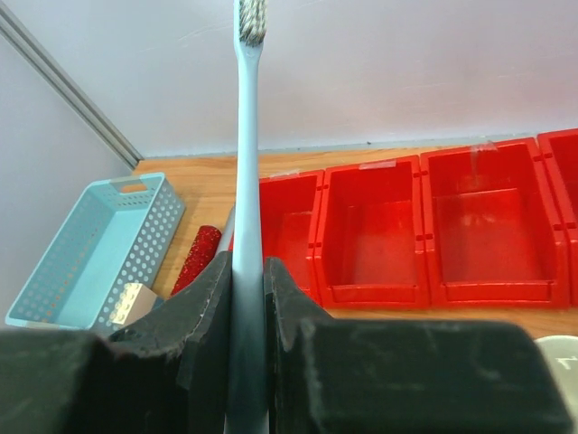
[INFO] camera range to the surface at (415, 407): 3.1 cm
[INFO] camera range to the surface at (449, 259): 47.3 cm
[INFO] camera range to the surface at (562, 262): 36.4 cm
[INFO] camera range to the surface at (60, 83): 74.8 cm
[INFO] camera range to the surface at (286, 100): 63.8 cm
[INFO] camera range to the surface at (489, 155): 45.6 cm
